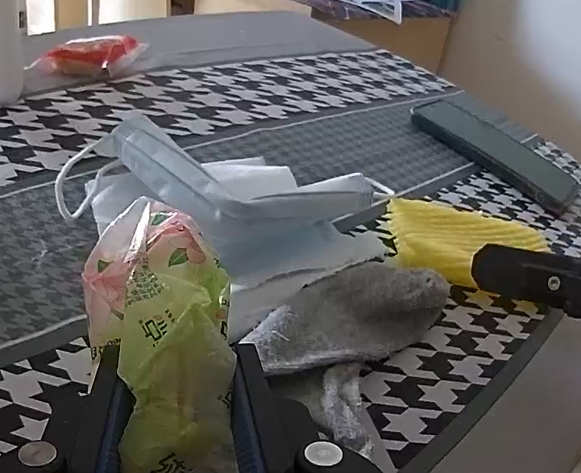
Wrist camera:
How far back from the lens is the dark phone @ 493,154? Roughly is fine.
The camera depth at the dark phone @ 493,154 is 394 mm.

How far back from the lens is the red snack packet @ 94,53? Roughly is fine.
The camera depth at the red snack packet @ 94,53 is 378 mm.

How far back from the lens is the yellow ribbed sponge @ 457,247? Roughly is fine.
The camera depth at the yellow ribbed sponge @ 457,247 is 266 mm.

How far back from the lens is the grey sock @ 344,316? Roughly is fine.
The camera depth at the grey sock @ 344,316 is 208 mm.

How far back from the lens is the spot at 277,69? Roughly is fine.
The camera depth at the spot at 277,69 is 478 mm.

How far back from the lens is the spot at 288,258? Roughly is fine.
The camera depth at the spot at 288,258 is 236 mm.

